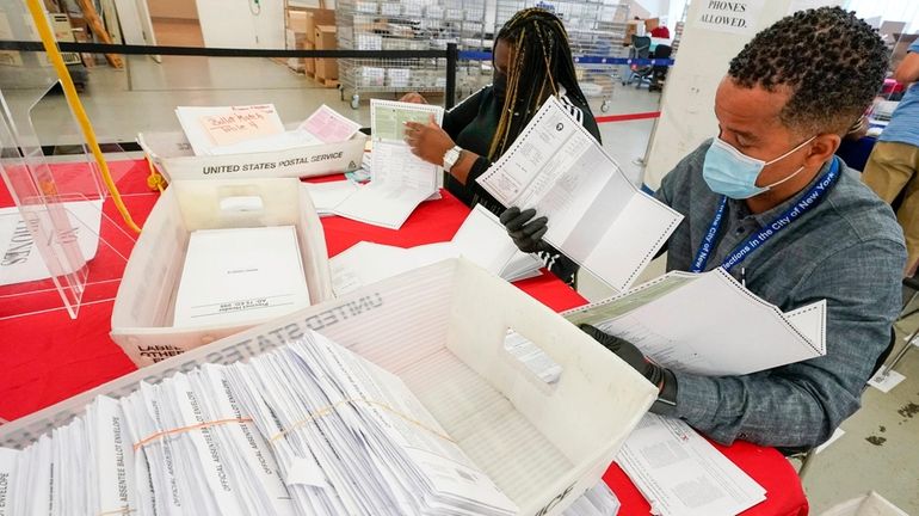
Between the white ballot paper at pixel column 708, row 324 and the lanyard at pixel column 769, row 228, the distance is 22 cm.
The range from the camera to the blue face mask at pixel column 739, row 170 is 67 cm.
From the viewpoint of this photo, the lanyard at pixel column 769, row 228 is 68 cm away.
